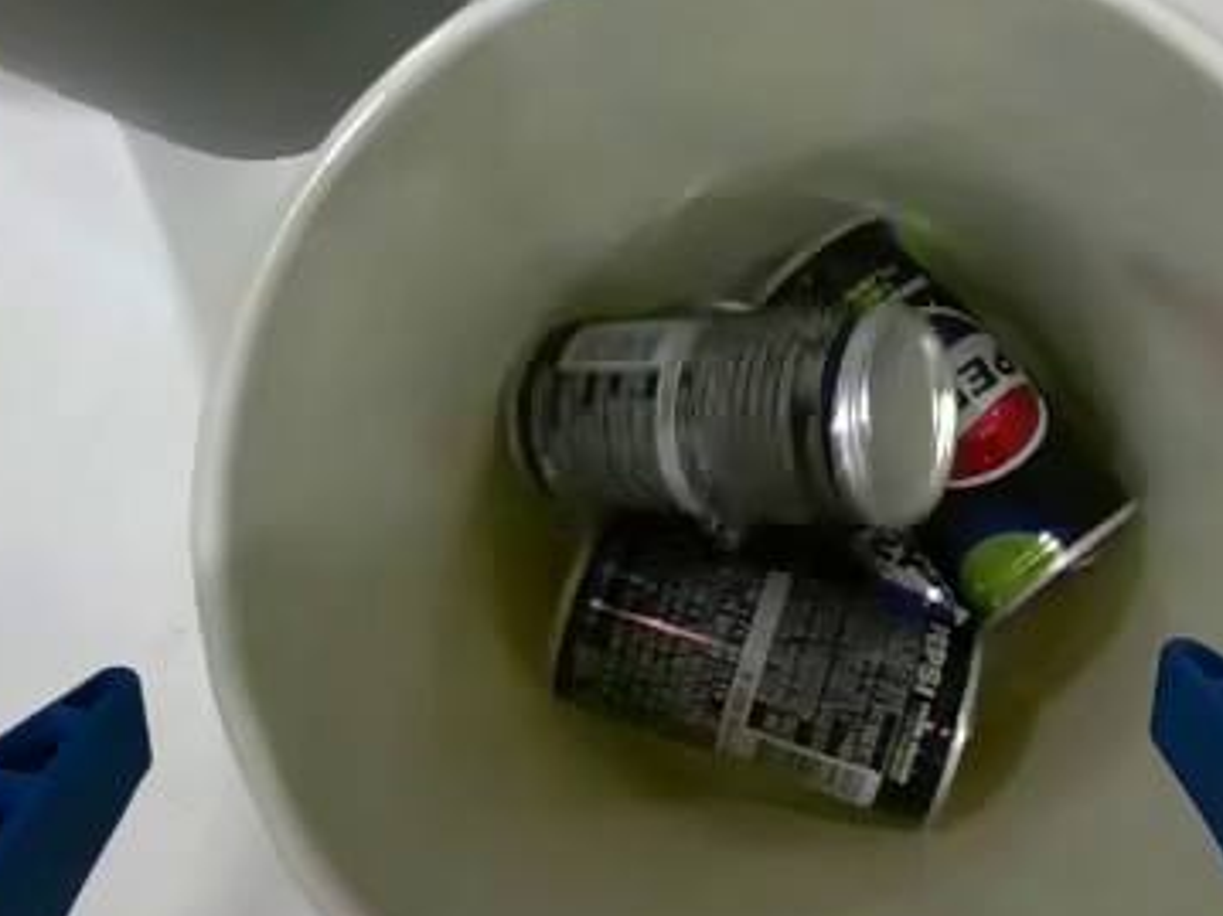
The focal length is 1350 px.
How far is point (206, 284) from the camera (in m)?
0.48
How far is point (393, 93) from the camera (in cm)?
24.3
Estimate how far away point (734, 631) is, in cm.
33.5
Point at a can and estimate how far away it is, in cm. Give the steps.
Position in the image: (846, 689)
Edge pixels: (570, 582), (970, 727)
Size in pixels = √((970 - 570)² + (727 - 582)²) = 425 px
Actual size ≈ 10.5 cm
Depth = focal length × actual size / size in pixels = 1350 × 10.5 / 425 = 33.4 cm
